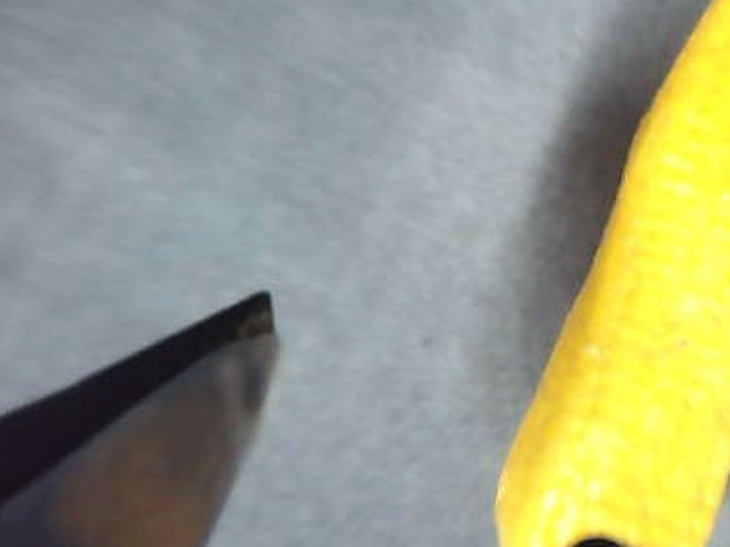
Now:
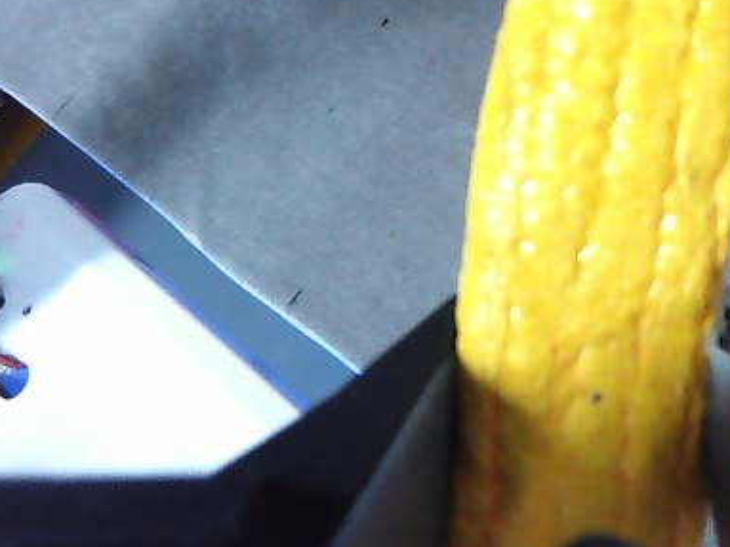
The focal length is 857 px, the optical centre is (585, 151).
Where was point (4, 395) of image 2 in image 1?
out of view
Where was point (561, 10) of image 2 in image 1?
moved
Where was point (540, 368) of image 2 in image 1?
moved
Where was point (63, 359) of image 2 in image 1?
out of view
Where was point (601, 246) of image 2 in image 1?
moved
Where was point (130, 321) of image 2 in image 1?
out of view
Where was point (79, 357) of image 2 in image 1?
out of view
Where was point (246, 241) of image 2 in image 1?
out of view
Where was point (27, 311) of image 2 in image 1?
out of view
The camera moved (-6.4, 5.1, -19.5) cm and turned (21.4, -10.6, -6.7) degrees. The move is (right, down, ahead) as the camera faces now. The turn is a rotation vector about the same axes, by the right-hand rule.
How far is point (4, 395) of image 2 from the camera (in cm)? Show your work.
Same point in image 1: out of view, so can't triangulate
Depth ≈ 44.7 cm
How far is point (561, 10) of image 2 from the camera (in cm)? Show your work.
Same point in image 1: it moved, so can't triangulate
Depth ≈ 10.2 cm
